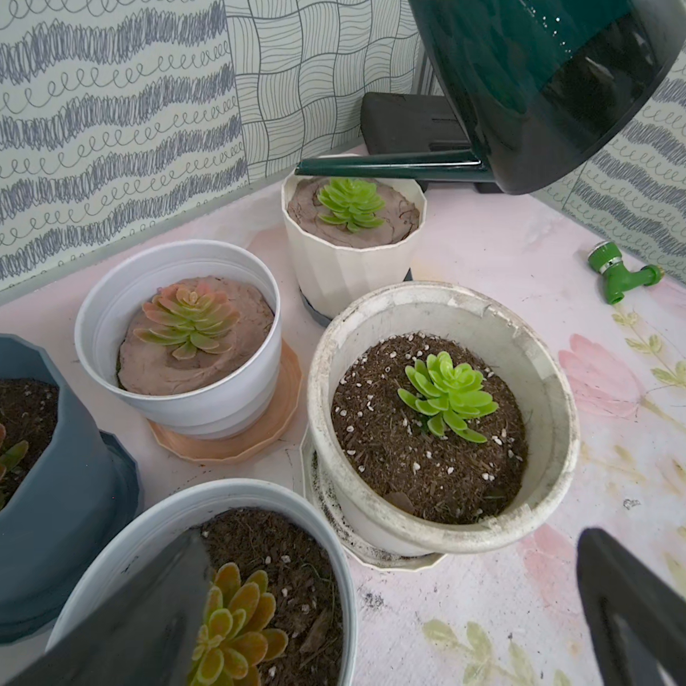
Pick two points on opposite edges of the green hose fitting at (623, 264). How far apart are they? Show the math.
True size ≈ 6.6 cm
Opposite edges: (613, 242), (635, 288)
Size in the image = √((635 − 613)² + (288 − 242)²) = 51 px
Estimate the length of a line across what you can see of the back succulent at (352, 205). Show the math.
True size ≈ 5.9 cm
Opposite edges: (318, 201), (382, 209)
Size in the image = √((382 − 318)² + (209 − 201)²) = 64 px
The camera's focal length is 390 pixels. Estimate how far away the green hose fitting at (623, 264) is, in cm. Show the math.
Distance = focal length × true size ÷ size in the image = 390 × 6.6 ÷ 51 = 50.5 cm
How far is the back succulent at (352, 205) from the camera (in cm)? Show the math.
Distance = focal length × true size ÷ size in the image = 390 × 5.9 ÷ 64 = 36.0 cm
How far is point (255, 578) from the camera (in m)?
0.196
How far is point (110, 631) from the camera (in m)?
0.066
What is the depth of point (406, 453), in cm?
24.0
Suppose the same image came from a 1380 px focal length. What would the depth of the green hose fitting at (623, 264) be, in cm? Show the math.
Distance = focal length × true size ÷ size in the image = 1380 × 6.6 ÷ 51 = 178.6 cm
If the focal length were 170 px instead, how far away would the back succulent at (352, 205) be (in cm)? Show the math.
Distance = focal length × true size ÷ size in the image = 170 × 5.9 ÷ 64 = 15.7 cm
